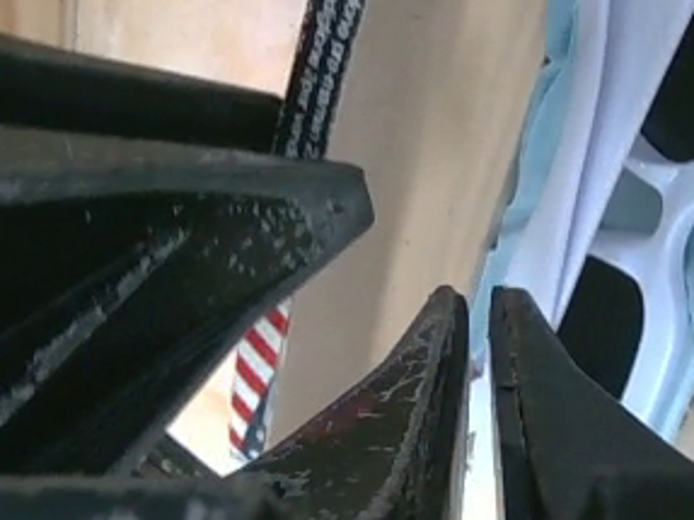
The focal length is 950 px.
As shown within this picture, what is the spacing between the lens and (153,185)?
130 mm

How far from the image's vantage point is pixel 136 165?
127mm

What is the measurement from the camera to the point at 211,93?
163 millimetres

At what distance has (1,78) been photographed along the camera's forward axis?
143 mm

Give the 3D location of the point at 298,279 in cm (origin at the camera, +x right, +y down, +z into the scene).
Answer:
(-0.7, 0.3, 15.8)

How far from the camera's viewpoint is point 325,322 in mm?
185

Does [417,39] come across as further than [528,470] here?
Yes

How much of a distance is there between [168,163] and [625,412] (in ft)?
0.230

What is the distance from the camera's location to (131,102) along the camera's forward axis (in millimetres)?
156

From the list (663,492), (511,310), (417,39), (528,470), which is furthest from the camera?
(417,39)

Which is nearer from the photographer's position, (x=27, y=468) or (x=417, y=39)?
(x=27, y=468)

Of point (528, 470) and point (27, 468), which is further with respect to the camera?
point (27, 468)

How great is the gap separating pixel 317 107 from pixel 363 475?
0.086 meters

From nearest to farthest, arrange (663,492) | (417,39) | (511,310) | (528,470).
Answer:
(663,492) → (528,470) → (511,310) → (417,39)

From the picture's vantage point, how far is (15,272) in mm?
127

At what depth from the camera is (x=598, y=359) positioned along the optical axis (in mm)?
195

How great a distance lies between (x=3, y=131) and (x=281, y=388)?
0.254 feet

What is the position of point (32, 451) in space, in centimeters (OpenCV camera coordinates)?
(-4.2, 2.5, 13.9)

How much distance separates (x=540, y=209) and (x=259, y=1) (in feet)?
0.457

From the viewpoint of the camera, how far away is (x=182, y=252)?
0.142 meters

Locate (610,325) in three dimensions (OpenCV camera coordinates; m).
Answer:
(0.054, 0.014, 0.192)

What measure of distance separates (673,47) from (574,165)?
28 millimetres

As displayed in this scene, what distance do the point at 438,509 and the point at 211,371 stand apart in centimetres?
7.0
